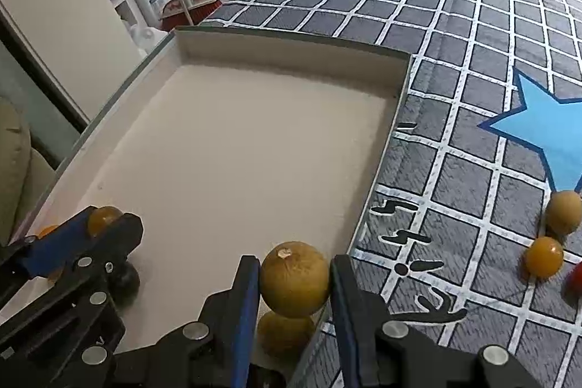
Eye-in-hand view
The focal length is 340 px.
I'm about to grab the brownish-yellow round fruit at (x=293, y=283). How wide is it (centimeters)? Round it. 2cm
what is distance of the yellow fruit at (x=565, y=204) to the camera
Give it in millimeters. 144mm
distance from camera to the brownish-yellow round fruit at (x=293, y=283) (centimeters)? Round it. 11cm
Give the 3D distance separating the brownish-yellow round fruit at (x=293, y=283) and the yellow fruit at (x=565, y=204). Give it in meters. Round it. 0.16m
